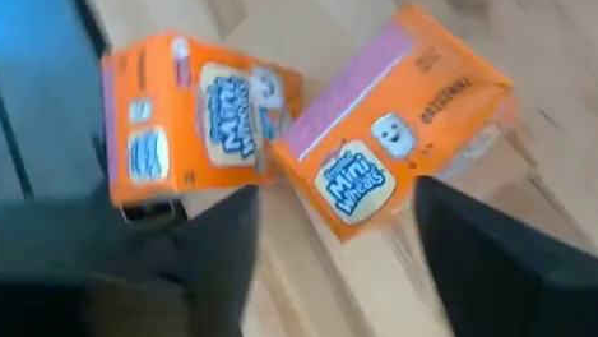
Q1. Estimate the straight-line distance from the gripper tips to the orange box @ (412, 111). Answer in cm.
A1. approx 3.7 cm

